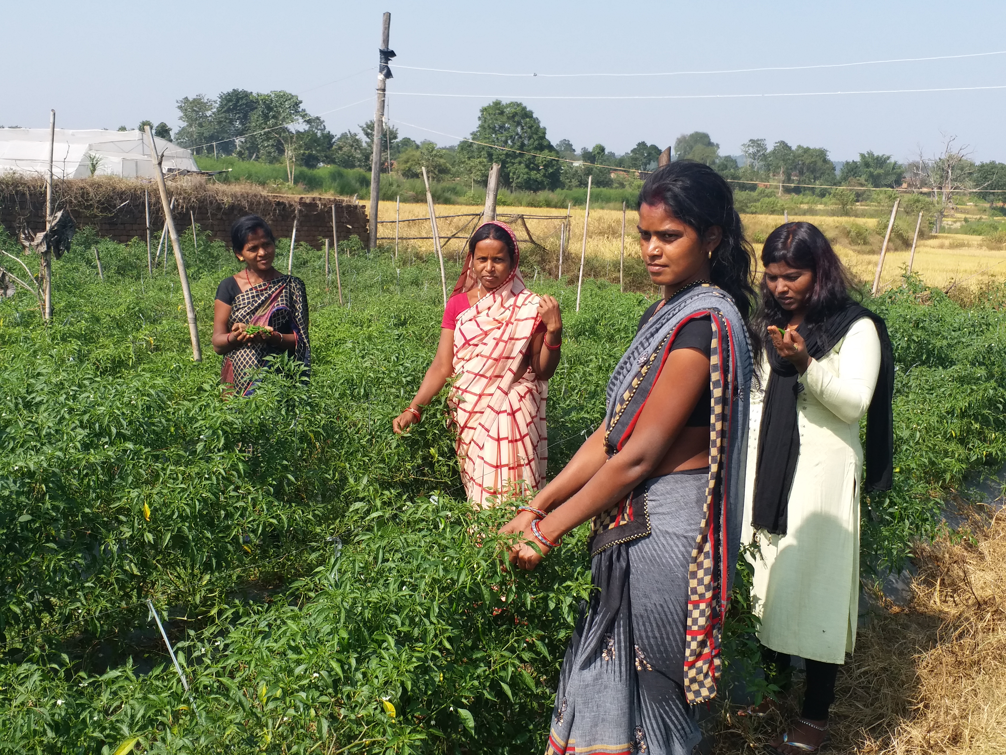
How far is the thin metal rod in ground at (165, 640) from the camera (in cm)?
207.0
